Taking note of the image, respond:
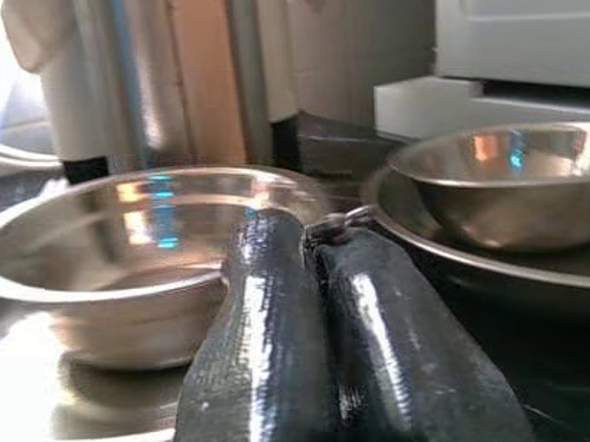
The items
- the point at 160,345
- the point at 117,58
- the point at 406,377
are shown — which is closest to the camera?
the point at 406,377

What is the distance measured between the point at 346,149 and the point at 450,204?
242 millimetres

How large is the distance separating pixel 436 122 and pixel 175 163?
29.0 centimetres

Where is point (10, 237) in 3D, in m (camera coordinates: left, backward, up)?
(0.118, -0.228, -0.007)

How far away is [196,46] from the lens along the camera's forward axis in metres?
0.347

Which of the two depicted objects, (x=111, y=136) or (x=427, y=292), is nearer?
(x=427, y=292)

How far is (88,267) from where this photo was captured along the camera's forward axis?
24.6cm

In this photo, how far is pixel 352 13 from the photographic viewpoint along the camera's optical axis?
673 millimetres

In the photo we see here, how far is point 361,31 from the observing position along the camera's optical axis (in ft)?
2.244

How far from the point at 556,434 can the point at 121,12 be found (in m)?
0.301

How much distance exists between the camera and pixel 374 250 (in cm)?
8.5

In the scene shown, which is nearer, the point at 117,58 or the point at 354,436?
the point at 354,436

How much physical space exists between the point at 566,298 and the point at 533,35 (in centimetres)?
31.7

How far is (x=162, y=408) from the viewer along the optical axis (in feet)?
0.629

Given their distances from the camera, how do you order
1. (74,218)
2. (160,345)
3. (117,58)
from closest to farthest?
(160,345)
(74,218)
(117,58)

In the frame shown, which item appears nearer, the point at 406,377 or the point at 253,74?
the point at 406,377

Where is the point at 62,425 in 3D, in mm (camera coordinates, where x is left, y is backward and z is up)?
(77, -184, -68)

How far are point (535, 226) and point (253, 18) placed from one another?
20.8cm

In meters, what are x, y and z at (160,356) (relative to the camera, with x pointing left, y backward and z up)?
(0.046, -0.194, -0.046)

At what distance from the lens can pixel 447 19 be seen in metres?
0.525

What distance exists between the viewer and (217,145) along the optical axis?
0.370m

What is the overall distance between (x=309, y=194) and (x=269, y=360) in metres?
0.175

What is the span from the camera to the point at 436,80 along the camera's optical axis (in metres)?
0.556
